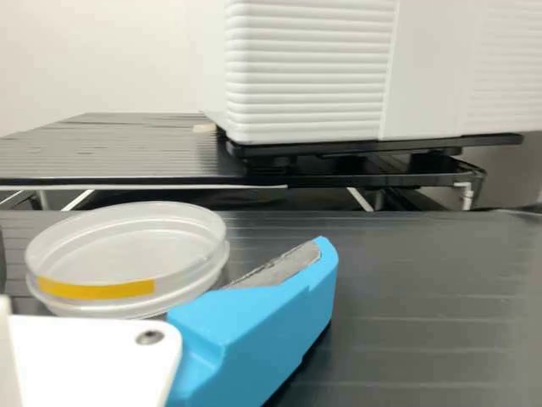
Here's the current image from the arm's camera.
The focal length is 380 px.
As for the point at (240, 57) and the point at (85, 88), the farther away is the point at (85, 88).
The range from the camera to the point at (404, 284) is 18.6 centimeters.
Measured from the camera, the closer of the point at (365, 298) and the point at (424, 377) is the point at (424, 377).
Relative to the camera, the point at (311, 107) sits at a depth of 31.1 centimeters.
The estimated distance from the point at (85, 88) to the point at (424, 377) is 99.3 centimeters.
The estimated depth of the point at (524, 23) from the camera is 31.3 centimeters.
